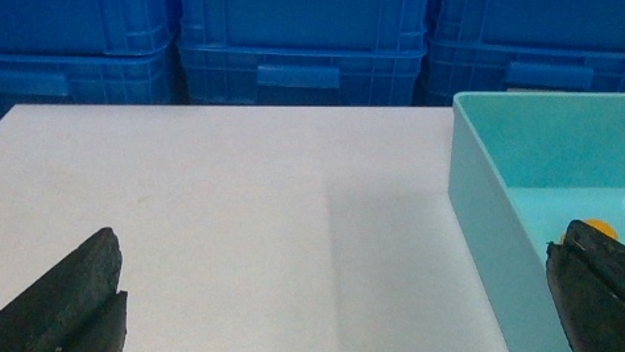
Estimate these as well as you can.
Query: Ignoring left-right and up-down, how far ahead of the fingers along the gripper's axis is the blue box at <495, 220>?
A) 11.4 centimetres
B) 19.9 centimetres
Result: B
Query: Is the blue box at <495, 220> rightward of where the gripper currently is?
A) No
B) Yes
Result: B
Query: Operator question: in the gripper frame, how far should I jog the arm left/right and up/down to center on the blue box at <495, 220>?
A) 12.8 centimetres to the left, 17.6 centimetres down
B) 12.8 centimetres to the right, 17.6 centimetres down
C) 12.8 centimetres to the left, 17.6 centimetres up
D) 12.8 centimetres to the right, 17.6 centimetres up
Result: B
